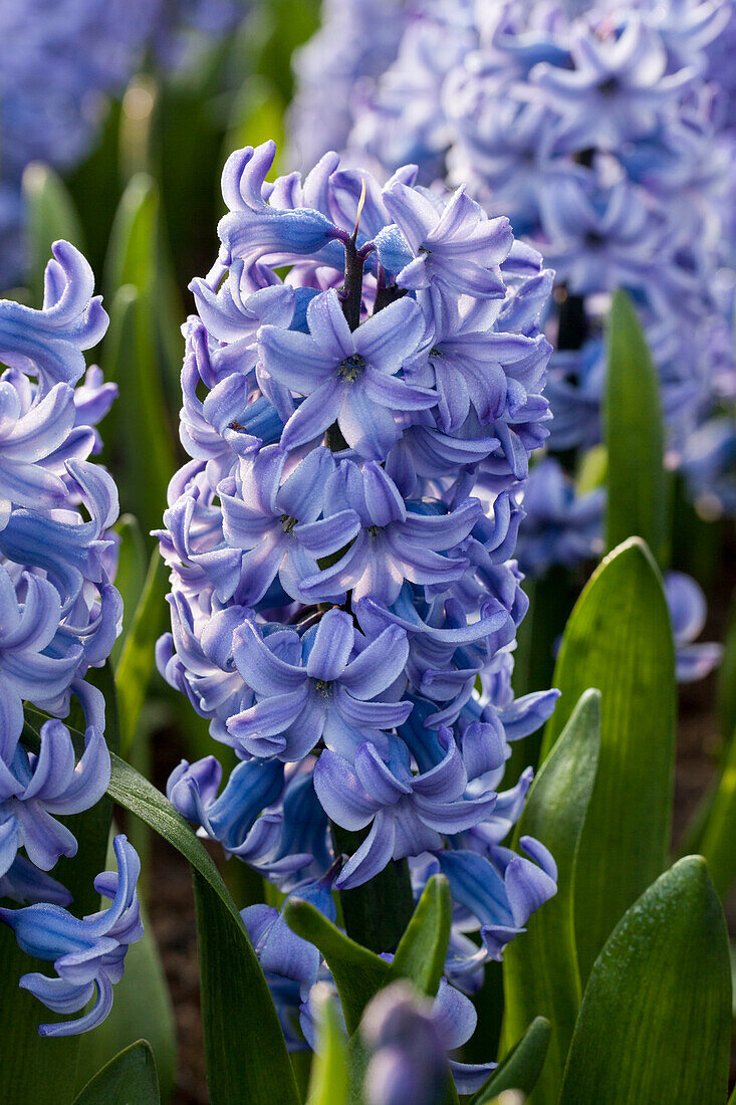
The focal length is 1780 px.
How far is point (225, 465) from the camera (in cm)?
27.7
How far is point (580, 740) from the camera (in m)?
0.304
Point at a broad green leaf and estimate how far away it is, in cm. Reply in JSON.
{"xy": [629, 737], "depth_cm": 34.5}
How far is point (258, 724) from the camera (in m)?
0.264
